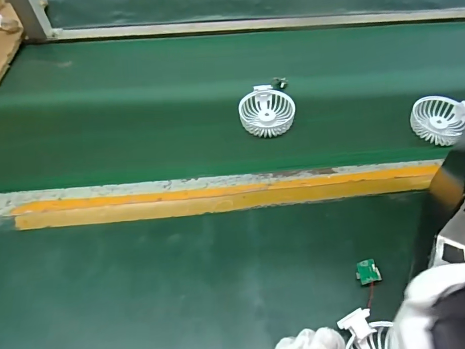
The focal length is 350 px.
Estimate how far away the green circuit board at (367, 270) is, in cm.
40.5
